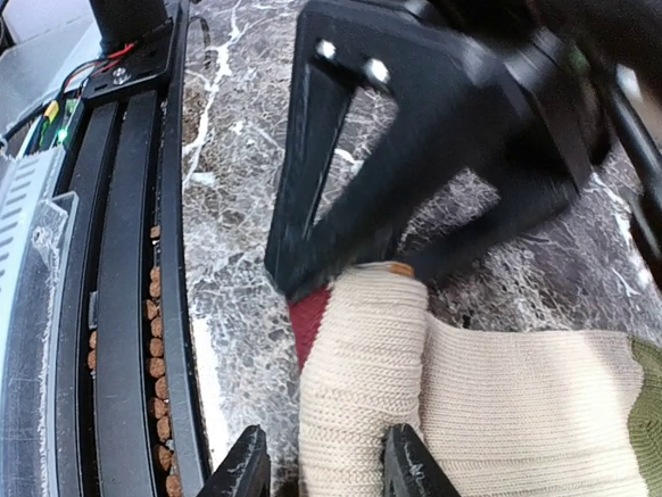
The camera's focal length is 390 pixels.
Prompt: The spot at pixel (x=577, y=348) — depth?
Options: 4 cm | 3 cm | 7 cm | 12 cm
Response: 12 cm

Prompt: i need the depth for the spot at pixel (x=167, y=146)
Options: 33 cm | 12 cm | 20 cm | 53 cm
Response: 20 cm

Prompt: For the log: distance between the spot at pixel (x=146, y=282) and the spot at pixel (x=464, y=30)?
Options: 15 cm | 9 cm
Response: 15 cm

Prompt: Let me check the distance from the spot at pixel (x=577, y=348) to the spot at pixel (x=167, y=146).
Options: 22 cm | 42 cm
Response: 22 cm

